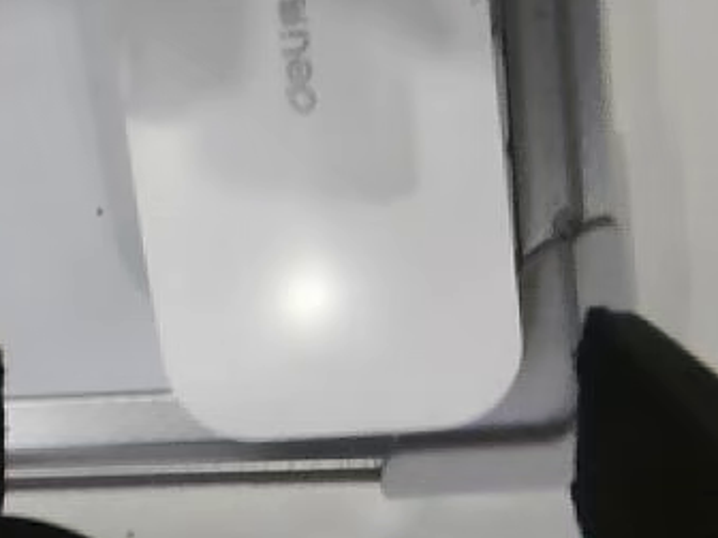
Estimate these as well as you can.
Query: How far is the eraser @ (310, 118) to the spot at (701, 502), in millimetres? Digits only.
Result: 93
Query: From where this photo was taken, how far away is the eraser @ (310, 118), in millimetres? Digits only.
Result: 166
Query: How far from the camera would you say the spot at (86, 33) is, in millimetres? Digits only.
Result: 198
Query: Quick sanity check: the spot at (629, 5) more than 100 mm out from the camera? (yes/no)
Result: yes
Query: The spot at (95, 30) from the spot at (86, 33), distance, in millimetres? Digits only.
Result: 2
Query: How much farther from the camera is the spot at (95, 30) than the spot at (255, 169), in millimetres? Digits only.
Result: 29
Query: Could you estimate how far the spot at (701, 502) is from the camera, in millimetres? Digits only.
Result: 91
